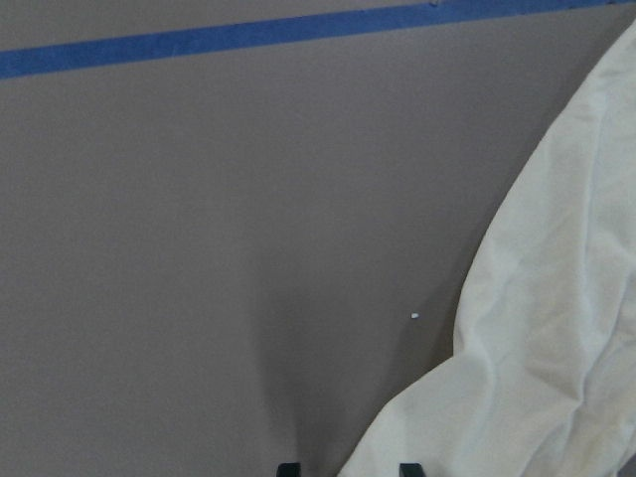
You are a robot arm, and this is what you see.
Measured point to point, the cloth at (556, 348) and pixel (357, 169) are 0.10 m apart.
Measured point to point, pixel (294, 336) and pixel (438, 401) are 0.06 m apart.
Measured point to point, pixel (222, 343) and pixel (320, 302) are 0.04 m apart.
Measured point to point, pixel (77, 100) and pixel (314, 445) are 0.15 m apart.
The distance from the camera to pixel (294, 336) is 0.17 m.
